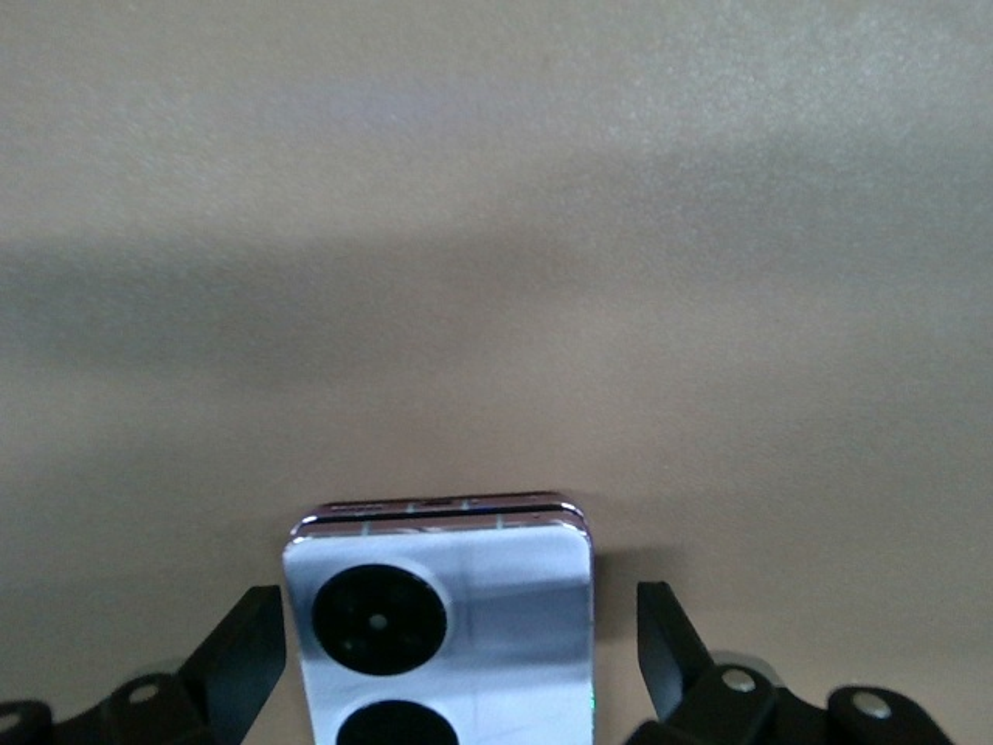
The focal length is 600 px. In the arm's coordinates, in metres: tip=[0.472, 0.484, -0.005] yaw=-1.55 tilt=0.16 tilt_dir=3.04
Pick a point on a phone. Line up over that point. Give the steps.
Phone: at (442, 612)
Spot straight below the gripper: (460, 593)
Error right in the picture: about -0.003 m
Error up in the picture: about 0.012 m, ignoring height (the point only appears below the landing spot because of the viewpoint)
Picture right, in the arm's axes = (cos(yaw), sin(yaw)) = (cos(-1.55), sin(-1.55)) = (0.021, -1.000)
Picture up, in the arm's axes = (-sin(yaw), cos(yaw)) = (1.000, 0.021)
Move = error right * picture right + error up * picture up = -0.003 * (0.021, -1.000) + 0.012 * (1.000, 0.021) = (0.012, 0.003) m
Goal = tip + move = (0.472, 0.484) + (0.012, 0.003) = (0.484, 0.487) m
Length of the move = sqrt(0.012^2 + 0.003^2) = 0.012 m
Lined up before the move (within 0.02 m)? 0.012 < 0.02, so yes
